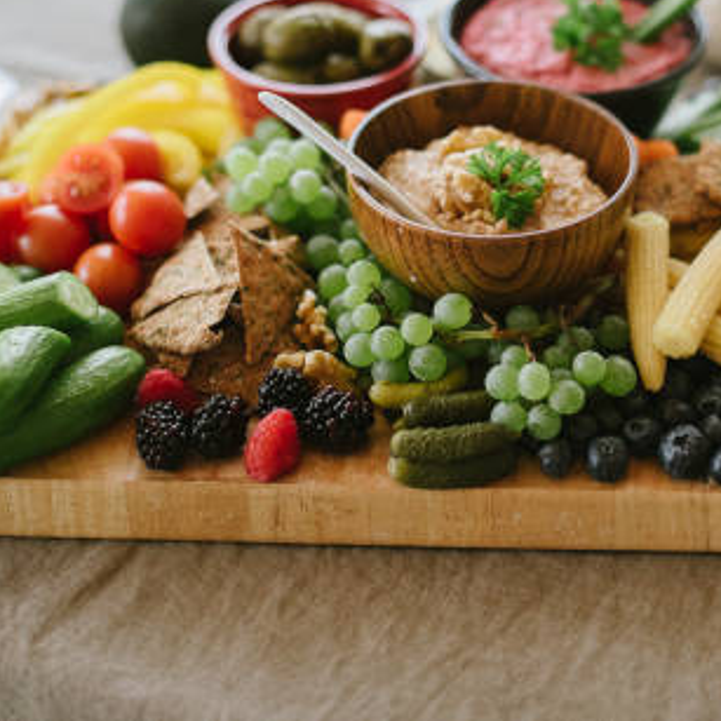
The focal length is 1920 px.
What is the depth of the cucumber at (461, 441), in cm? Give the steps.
Opposite edges: (388, 449), (518, 438)
Actual size ≈ 4.6 cm
Apparent size = sqrt((518 - 388)^2 + (449 - 438)^2) = 130 px
Distance from the camera = focal length * actual size / apparent size = 1920 * 4.6 / 130 = 67.9 cm
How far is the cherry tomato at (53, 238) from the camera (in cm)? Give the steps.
Opposite edges: (16, 240), (90, 240)
Actual size ≈ 3.0 cm
Apparent size = 90 - 16 = 74 px
Distance from the camera = focal length * actual size / apparent size = 1920 * 3.0 / 74 = 77.8 cm
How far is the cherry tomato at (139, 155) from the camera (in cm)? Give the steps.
Opposite edges: (107, 136), (163, 179)
Actual size ≈ 3.0 cm
Apparent size = sqrt((163 - 107)^2 + (179 - 136)^2) = 71 px
Distance from the camera = focal length * actual size / apparent size = 1920 * 3.0 / 71 = 81.1 cm
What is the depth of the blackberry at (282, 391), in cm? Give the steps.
Opposite edges: (257, 391), (315, 391)
Actual size ≈ 2.1 cm
Apparent size = 315 - 257 = 58 px
Distance from the camera = focal length * actual size / apparent size = 1920 * 2.1 / 58 = 69.5 cm
